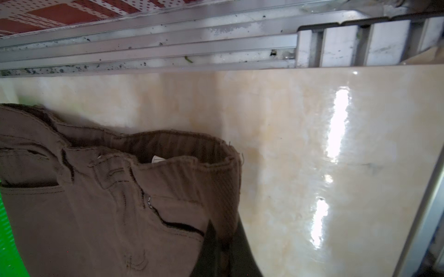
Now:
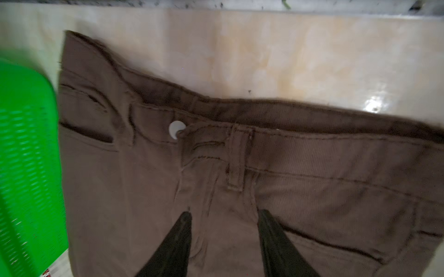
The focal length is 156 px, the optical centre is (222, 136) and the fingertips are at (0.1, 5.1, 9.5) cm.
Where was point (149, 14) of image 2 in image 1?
[87, 79]
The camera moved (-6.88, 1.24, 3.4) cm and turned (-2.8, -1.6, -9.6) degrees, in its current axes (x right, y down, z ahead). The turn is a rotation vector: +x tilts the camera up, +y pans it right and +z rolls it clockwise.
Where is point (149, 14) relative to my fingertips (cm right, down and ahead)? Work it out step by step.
Same point in image 1: (87, 79)
Lens distortion: small
With the camera's turn undone = (87, 79) rotated by (2.8, 1.6, 9.6) degrees = (103, 50)
Parallax in x = 103 - 149 = -46 px
Pixels from centre = 103 - 222 = -119 px
Depth = (focal length × move right - pixels from centre × move ahead) / parallax = (156 × (-6.88) - (-119) × 3.4) / (-46) = (-1073.28 - (-404.6)) / (-46) = -668.68 / (-46) = 14.5 cm
Right of the camera ≈ -6.8 cm
Down from the camera ≈ -10.7 cm
Offset = (right, down, depth) - fingertips = (-6.8, -10.7, 14.5) - (0.1, 5.1, 9.5) = (-6.9, -15.8, 5.0) cm
Would the fingertips close on that exact spot? no
